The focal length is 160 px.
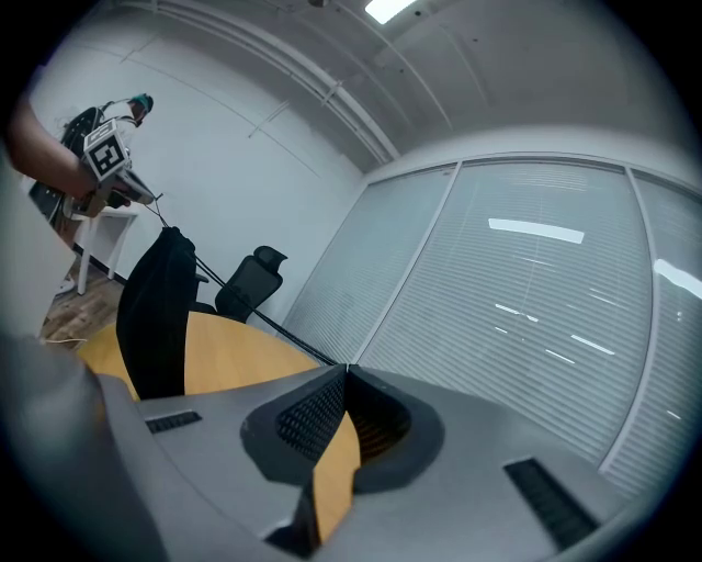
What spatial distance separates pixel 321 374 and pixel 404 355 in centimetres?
69.6

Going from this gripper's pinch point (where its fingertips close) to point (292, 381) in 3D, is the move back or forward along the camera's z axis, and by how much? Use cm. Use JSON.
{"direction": "back", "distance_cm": 3.0}

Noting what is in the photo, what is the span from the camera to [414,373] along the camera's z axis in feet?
2.013

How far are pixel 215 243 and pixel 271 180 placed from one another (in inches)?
32.08

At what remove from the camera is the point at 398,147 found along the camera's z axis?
164.7 cm

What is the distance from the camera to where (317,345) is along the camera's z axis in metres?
1.136

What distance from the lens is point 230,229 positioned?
1.317m

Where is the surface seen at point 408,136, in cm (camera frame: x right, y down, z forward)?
(71.8, -186.4, 161.8)

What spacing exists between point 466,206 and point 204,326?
1.400 metres

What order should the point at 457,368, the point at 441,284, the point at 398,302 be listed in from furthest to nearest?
the point at 398,302, the point at 441,284, the point at 457,368

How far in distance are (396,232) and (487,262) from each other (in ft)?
2.056

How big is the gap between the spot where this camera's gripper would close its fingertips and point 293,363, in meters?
0.743

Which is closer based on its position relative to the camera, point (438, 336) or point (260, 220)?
point (438, 336)

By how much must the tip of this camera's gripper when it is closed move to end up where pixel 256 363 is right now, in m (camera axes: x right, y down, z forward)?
(-0.362, 0.255, 0.446)

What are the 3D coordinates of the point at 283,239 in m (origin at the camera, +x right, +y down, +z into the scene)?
(-0.694, -0.452, 1.584)

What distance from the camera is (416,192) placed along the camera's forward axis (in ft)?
3.680

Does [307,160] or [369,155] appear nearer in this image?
[307,160]

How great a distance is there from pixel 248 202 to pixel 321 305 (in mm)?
1214

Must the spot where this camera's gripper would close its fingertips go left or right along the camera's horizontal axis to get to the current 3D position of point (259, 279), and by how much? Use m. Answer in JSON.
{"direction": "left", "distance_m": 0.733}

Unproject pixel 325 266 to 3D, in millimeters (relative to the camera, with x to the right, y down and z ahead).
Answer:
(-257, -175, 1585)

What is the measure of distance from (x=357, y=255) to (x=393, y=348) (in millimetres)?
783

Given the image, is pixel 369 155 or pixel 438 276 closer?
pixel 438 276

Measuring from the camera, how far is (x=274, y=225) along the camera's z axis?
1513mm

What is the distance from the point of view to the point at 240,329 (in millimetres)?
696

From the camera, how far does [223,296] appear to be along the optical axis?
1169 millimetres

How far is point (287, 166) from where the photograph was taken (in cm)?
144.2

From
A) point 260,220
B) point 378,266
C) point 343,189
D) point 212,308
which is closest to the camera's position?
point 378,266
